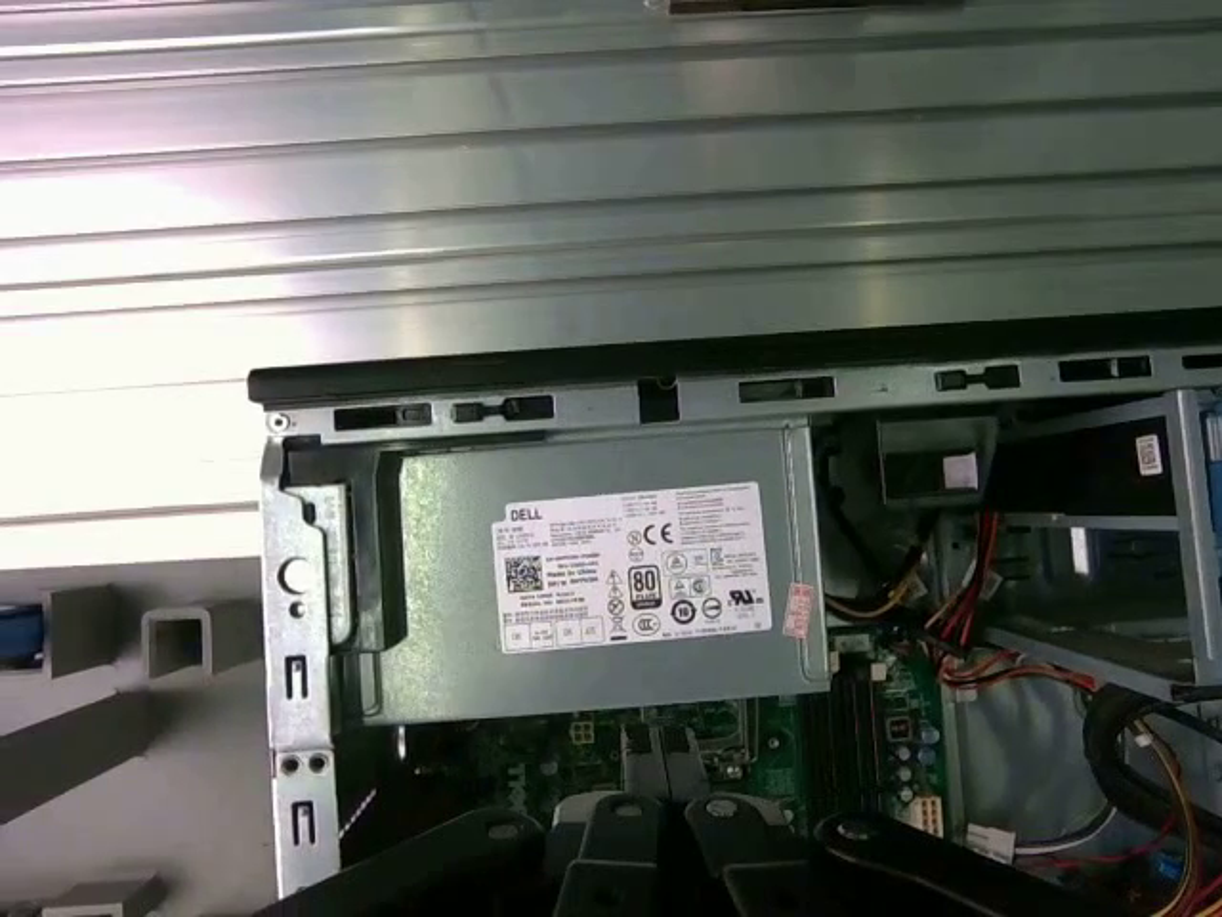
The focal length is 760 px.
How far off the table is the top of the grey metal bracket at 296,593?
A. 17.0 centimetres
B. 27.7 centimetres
A.
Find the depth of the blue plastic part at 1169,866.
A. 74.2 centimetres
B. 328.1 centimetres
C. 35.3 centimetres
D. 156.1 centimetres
C.
